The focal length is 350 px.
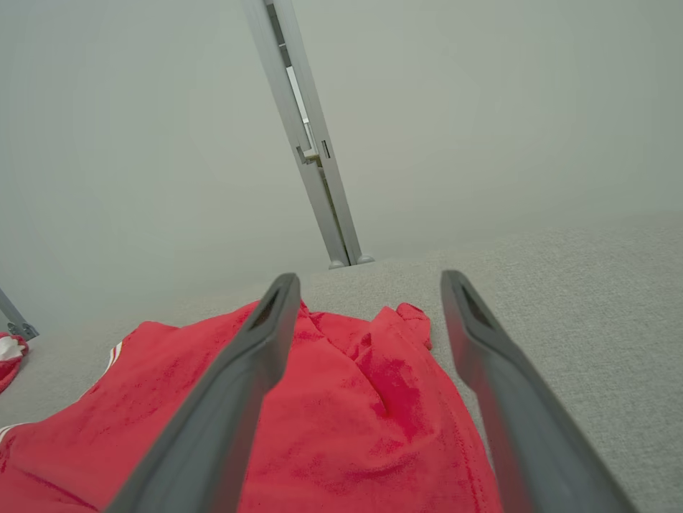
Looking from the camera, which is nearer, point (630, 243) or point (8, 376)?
point (630, 243)

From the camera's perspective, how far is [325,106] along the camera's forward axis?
66.9 centimetres

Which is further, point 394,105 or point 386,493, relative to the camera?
point 394,105

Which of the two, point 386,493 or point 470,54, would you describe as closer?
point 386,493

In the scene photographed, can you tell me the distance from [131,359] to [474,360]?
1.304 feet

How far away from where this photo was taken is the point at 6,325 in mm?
1066

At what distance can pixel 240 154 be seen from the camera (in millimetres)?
737

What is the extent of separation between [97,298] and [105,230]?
226 mm

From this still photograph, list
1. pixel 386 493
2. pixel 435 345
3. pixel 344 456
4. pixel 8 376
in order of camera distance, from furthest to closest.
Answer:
pixel 8 376
pixel 435 345
pixel 344 456
pixel 386 493

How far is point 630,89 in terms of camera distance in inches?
22.49

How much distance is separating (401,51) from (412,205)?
11.16 inches

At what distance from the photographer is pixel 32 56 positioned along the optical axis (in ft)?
2.32

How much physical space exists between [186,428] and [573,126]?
0.76m

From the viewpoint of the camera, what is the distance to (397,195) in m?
0.72

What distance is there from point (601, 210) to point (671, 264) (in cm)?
42.1

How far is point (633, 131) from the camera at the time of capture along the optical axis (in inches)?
23.59

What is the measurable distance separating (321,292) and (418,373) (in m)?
0.22

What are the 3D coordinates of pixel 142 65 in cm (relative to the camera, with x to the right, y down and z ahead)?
(-38.0, -36.6, 68.5)

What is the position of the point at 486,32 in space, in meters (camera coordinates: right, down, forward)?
(0.242, -0.373, 0.573)

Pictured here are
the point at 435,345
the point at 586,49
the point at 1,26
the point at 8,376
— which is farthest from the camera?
the point at 1,26

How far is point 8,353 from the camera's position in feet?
1.61

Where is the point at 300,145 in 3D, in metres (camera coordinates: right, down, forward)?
(-0.080, -0.221, 0.713)

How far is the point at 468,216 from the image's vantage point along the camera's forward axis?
2.362 ft
